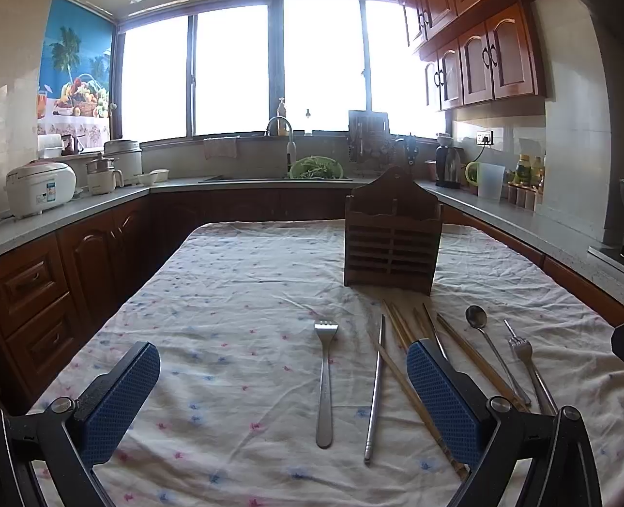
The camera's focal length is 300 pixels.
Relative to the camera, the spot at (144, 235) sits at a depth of 1.386 m.
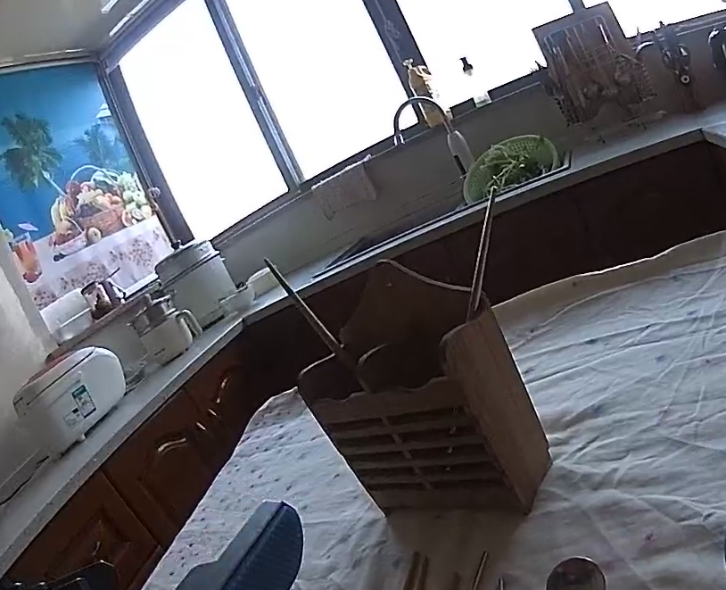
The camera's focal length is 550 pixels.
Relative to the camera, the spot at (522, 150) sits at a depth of 1.550 m.
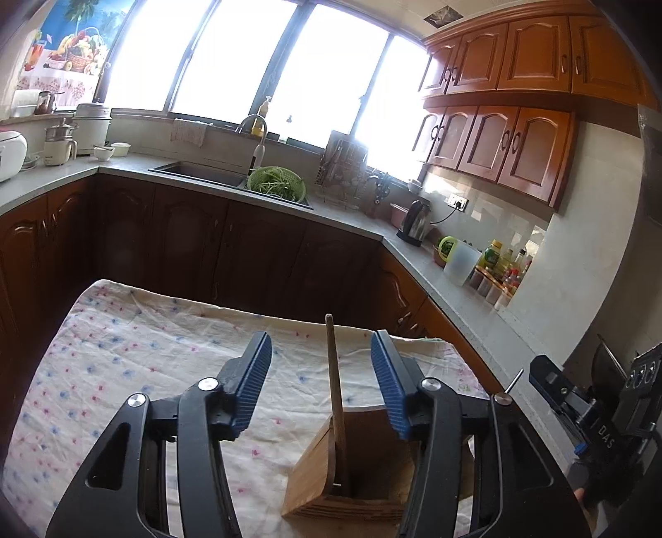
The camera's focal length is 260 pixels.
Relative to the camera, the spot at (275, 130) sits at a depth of 1.426 m.
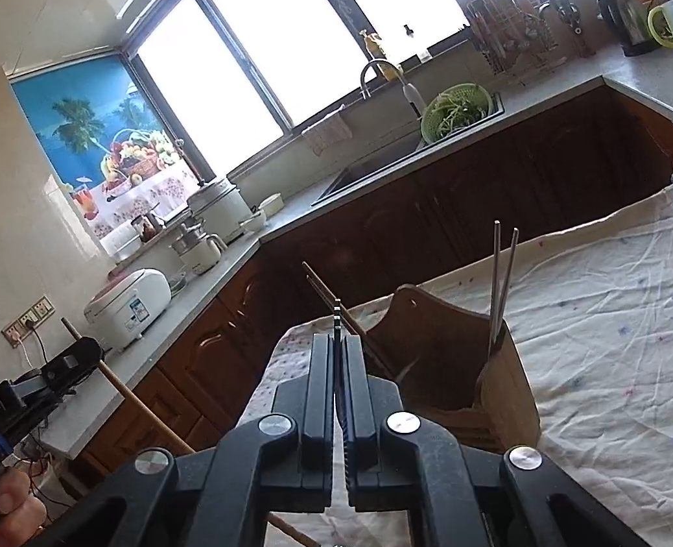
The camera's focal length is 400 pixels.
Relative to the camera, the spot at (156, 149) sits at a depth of 2.176 m.
